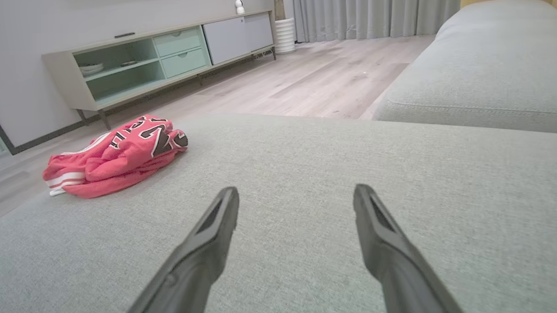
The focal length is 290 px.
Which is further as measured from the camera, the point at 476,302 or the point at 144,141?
the point at 144,141

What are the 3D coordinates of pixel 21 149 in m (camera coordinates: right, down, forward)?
(-1.642, -0.042, 1.848)

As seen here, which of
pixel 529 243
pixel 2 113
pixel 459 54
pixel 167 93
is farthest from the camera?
pixel 167 93

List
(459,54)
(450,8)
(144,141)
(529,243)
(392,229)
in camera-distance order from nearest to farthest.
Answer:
(392,229), (529,243), (144,141), (459,54), (450,8)

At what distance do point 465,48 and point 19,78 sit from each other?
2355mm

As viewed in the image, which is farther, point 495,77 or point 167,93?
point 167,93

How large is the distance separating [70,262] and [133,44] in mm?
2267

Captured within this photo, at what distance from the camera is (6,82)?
1745 millimetres

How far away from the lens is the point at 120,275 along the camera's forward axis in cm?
25.0

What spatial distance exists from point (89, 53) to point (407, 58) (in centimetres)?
237.9

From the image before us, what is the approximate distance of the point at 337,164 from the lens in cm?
32.3

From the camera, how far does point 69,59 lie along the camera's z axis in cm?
169.8

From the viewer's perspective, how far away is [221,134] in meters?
0.49

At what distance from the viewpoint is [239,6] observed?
3.17 meters

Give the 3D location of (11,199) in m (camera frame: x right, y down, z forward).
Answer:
(-1.200, 0.194, 1.289)

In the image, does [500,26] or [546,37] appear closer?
[546,37]

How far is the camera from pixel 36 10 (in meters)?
1.81

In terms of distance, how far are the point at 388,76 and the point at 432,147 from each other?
1.88m

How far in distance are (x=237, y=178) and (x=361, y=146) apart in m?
0.16

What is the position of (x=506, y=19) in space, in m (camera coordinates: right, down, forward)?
(0.949, -0.570, 1.141)

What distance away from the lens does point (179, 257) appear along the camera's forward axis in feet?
0.25

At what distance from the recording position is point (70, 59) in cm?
169.1

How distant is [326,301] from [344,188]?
120 millimetres
